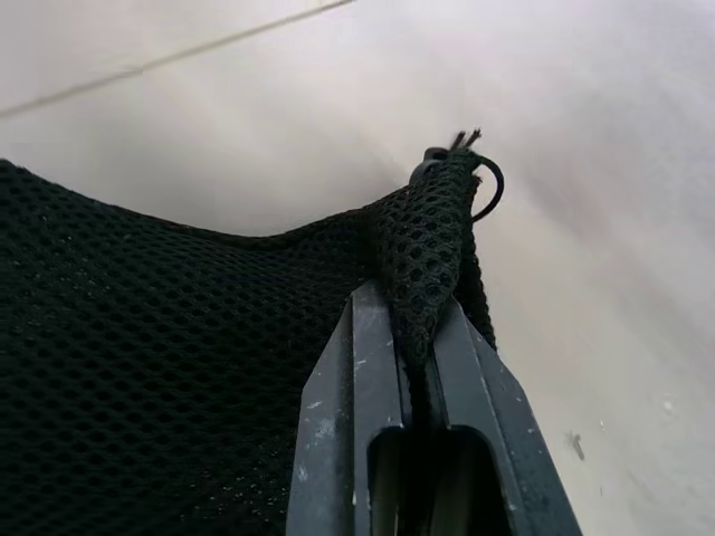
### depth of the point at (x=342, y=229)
4.7 in.

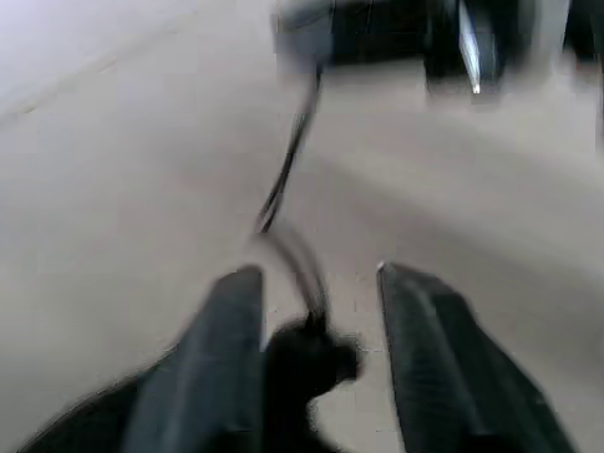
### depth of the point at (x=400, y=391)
3.3 in.

